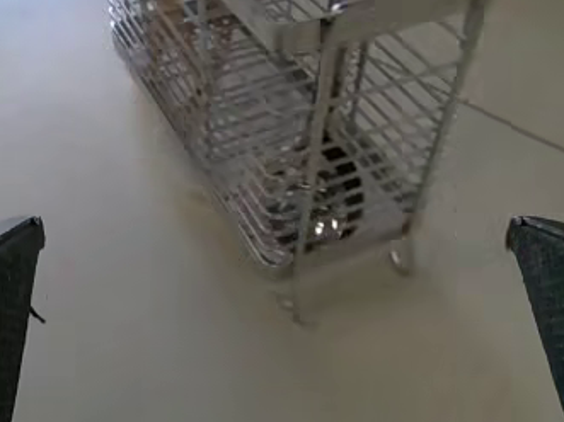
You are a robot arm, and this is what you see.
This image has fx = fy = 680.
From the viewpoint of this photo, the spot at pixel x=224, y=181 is 326 millimetres away.
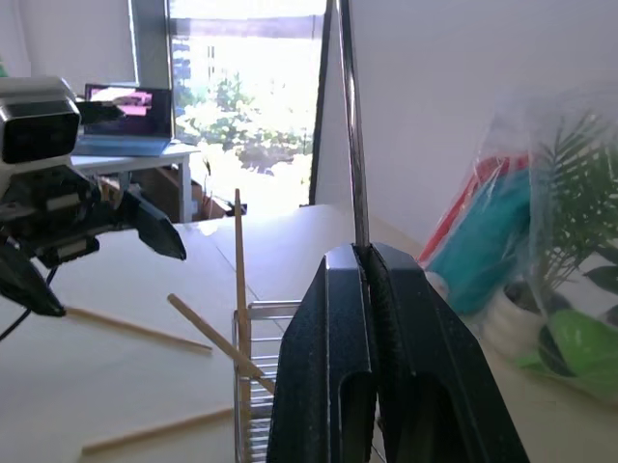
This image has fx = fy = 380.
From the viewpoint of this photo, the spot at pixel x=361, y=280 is 77 millimetres away.
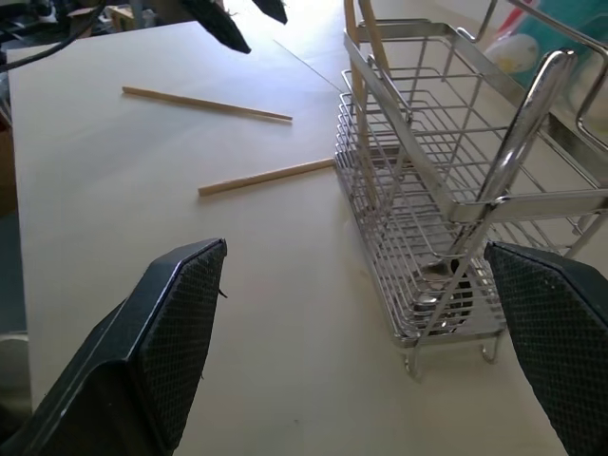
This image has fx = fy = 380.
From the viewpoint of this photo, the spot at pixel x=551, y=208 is 169 millimetres away.
